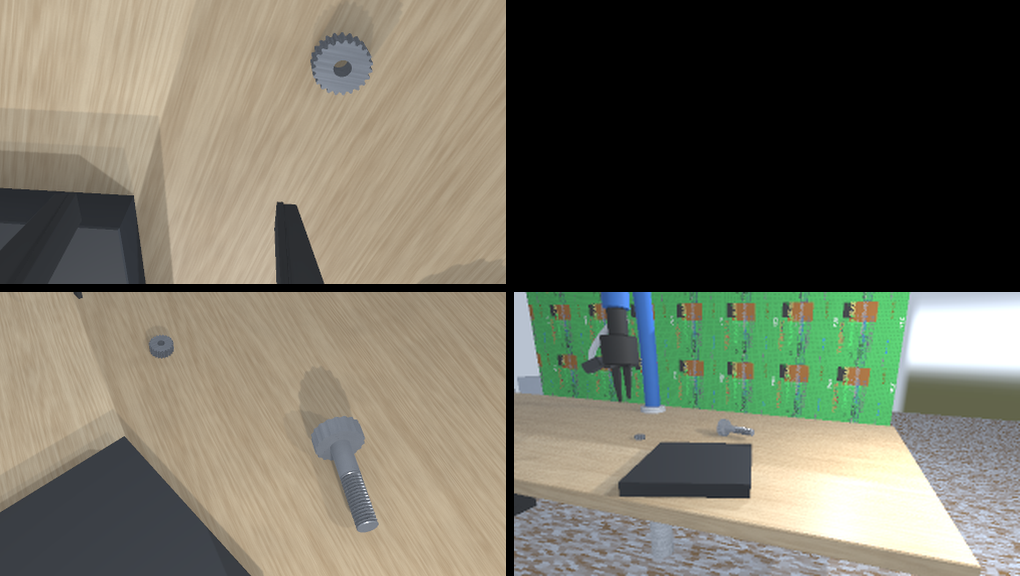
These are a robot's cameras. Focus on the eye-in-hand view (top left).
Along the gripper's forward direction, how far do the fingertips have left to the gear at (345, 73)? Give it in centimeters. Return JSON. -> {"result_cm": 10.0}
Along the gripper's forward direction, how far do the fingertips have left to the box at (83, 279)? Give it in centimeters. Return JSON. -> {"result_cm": 8.7}
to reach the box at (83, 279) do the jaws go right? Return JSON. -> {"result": false}
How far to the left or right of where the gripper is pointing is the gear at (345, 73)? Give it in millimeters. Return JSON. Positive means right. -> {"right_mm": 56}
